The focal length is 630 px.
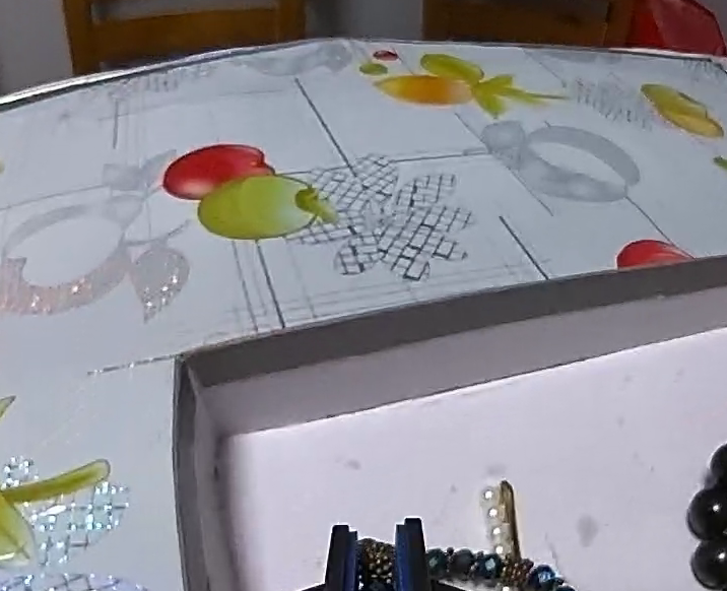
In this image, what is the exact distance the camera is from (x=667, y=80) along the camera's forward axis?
459mm

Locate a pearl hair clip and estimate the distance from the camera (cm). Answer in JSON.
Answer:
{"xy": [508, 534], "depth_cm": 15.2}

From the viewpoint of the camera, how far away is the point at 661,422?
0.185 metres

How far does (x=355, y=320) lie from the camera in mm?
165

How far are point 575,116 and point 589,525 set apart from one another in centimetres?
29.2

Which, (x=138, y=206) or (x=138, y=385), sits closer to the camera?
(x=138, y=385)

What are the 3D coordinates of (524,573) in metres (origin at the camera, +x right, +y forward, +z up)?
(0.041, 0.143, -0.069)

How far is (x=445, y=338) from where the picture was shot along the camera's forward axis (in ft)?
0.584

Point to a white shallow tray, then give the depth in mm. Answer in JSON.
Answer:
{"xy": [482, 341], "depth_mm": 183}

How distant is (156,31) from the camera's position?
3.077ft

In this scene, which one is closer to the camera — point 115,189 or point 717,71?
point 115,189

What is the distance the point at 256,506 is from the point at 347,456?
0.098ft

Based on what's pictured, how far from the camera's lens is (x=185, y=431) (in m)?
0.140

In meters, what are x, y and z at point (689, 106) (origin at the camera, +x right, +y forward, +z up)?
(0.249, 0.425, 0.156)

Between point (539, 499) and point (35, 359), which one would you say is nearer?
point (539, 499)

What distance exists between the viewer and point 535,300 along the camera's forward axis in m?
0.181

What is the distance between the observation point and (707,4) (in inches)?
43.21

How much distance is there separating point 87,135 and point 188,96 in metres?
0.068

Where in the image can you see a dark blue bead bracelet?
(543,585)
